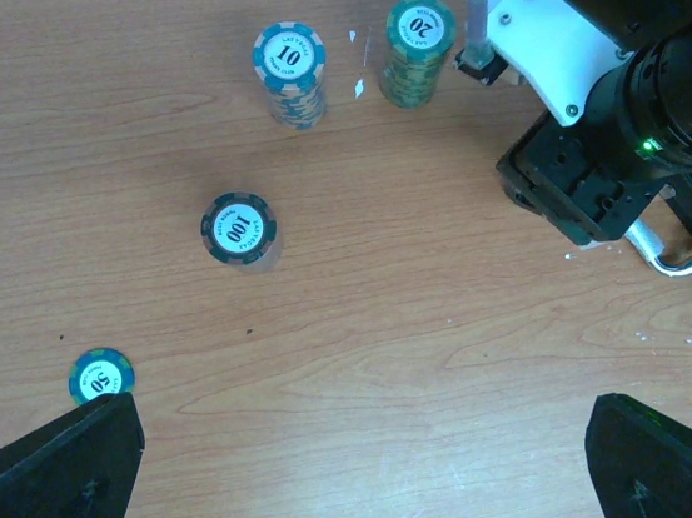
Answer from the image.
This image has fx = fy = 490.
Along the approach axis only, how far from the fingertips to the blue chip at pixel (103, 370)?
Options: 11.5cm | 17.2cm
=> 17.2cm
Need the left-right offset of the blue chip at pixel (103, 370) wrt the fingertips.
Options: right 16.4cm | left 16.4cm
=> left 16.4cm
